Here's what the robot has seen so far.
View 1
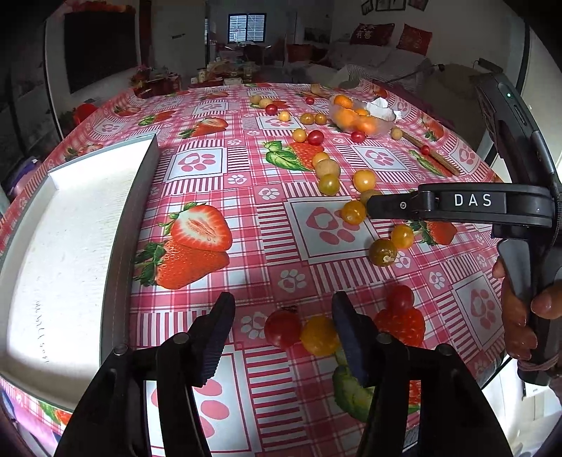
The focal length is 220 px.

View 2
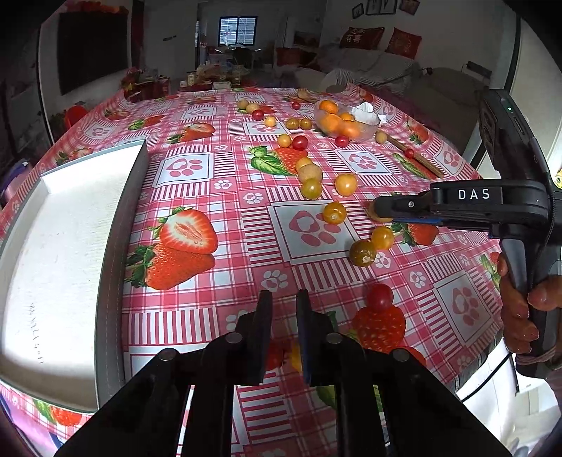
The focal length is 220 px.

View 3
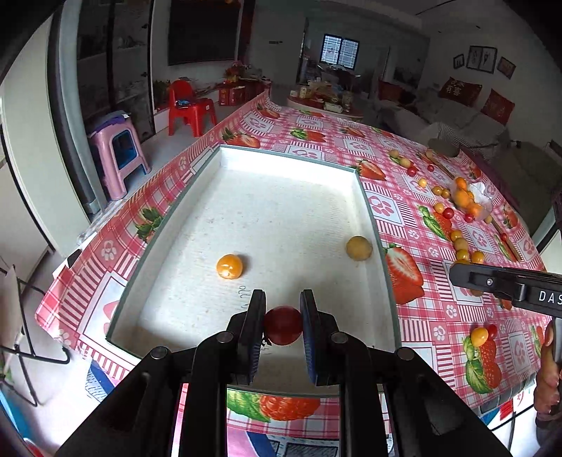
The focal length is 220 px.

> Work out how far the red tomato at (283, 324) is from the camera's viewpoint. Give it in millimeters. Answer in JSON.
{"value_mm": 107}
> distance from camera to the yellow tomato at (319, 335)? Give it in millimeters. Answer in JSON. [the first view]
{"value_mm": 109}
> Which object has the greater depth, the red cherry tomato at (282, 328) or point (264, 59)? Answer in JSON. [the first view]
{"value": "point (264, 59)"}
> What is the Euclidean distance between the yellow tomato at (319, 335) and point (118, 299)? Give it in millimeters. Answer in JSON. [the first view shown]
{"value_mm": 123}
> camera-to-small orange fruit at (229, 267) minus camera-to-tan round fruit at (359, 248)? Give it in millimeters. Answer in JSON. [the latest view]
{"value_mm": -34}
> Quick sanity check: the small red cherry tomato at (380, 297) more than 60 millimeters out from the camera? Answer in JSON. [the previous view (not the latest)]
{"value": true}
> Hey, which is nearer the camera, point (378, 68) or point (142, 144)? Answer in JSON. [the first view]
{"value": "point (142, 144)"}
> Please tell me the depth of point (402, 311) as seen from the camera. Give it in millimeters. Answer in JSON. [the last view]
{"value_mm": 188}
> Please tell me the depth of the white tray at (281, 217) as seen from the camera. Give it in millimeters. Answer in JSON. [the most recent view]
{"value_mm": 251}
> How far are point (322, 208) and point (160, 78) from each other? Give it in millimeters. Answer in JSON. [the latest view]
{"value_mm": 2429}
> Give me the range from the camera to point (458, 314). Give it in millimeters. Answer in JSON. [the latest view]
{"value_mm": 188}
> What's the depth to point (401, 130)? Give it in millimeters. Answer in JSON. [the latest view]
{"value_mm": 1926}
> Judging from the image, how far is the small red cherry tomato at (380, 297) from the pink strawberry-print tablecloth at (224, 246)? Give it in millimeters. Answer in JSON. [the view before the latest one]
{"value_mm": 125}
